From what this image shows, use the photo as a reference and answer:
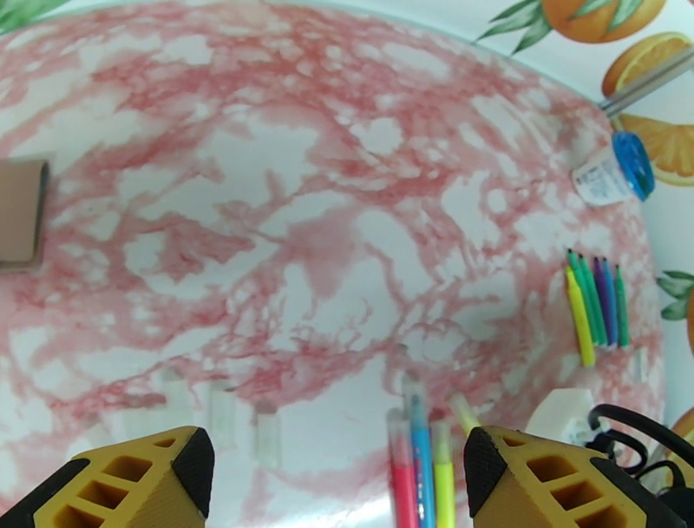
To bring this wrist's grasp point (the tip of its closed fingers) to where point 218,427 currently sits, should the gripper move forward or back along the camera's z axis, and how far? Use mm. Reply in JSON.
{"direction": "forward", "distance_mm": 118}

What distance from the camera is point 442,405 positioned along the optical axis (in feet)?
0.884

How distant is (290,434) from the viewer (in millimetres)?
224

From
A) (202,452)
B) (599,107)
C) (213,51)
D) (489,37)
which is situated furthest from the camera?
(599,107)

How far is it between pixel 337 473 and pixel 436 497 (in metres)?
0.087

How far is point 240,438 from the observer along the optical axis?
212 millimetres

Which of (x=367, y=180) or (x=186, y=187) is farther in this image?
(x=367, y=180)

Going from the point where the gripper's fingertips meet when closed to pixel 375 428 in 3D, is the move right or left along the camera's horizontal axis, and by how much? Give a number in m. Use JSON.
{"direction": "right", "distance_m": 0.023}

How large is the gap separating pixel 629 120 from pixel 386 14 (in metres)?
0.608

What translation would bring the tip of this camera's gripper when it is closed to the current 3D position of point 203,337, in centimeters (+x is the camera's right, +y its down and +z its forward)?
(-8.8, -0.6, 12.8)

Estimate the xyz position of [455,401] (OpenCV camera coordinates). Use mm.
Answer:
(94, 107, 274)

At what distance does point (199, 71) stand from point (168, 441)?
280mm

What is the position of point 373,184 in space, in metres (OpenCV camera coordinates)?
(0.027, -0.067, 0.287)

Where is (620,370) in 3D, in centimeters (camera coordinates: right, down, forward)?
(40.1, 14.4, 38.5)

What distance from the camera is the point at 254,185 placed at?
0.824ft

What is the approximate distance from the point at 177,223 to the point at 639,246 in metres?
0.697

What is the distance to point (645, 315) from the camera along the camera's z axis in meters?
0.449

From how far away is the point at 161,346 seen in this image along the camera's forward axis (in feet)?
0.678

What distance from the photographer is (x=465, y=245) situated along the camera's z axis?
1.015ft

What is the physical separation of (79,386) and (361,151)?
27.4 cm

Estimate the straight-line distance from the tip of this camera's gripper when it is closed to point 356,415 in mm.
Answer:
162

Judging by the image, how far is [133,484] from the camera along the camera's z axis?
5.7 cm

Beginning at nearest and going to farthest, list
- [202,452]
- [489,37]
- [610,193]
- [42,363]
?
[202,452], [42,363], [610,193], [489,37]

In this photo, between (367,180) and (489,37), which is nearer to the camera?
(367,180)

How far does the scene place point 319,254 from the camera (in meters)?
0.259

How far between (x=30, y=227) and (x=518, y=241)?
419 mm

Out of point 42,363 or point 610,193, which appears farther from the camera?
point 610,193
